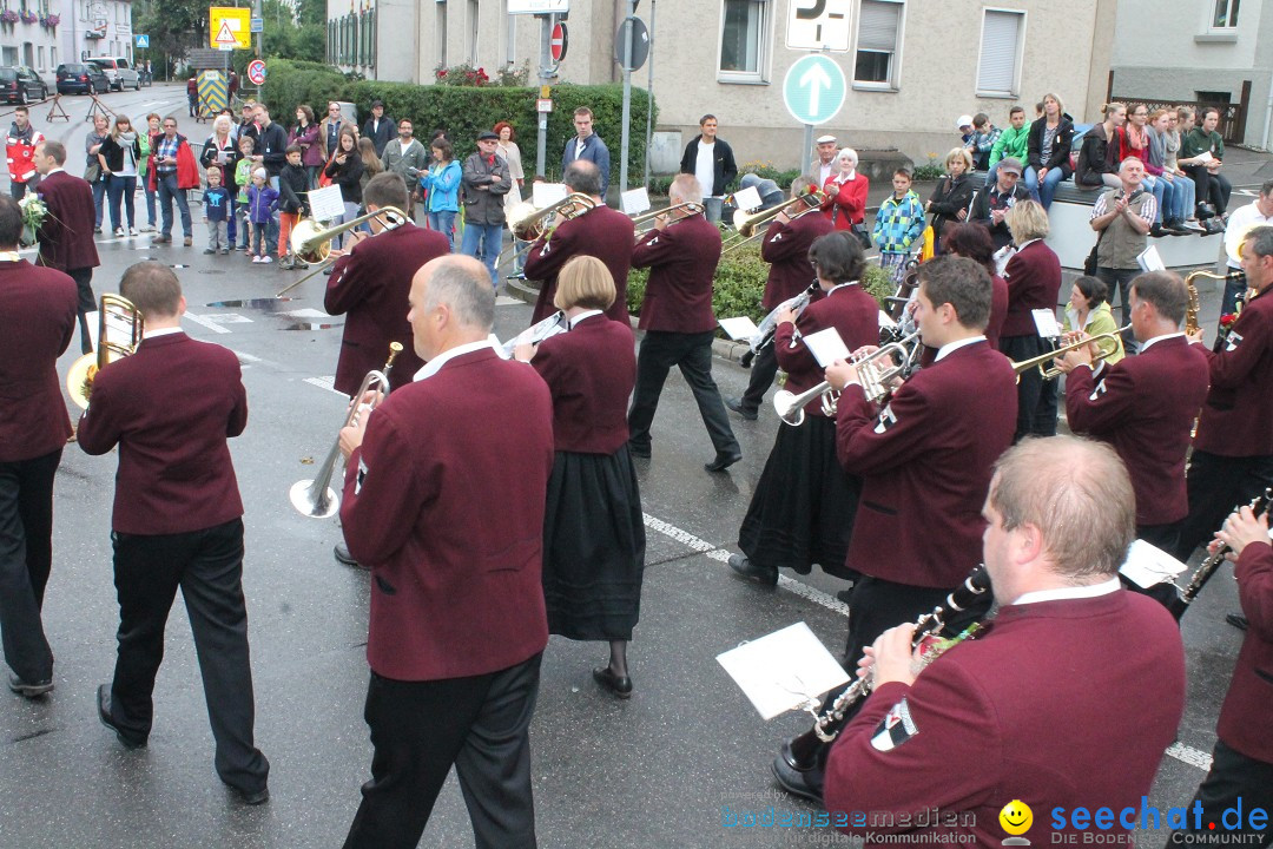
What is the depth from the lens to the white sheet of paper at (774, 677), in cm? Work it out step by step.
Edges: (762, 636), (816, 705)
True span across the view ≈ 21.2 cm
Span in pixels = √((816 − 762)² + (705 − 636)²) = 88 px
Focal length ≈ 1200 px
Depth = focal length × true span ÷ span in pixels = 1200 × 21.2 ÷ 88 = 289.1 cm
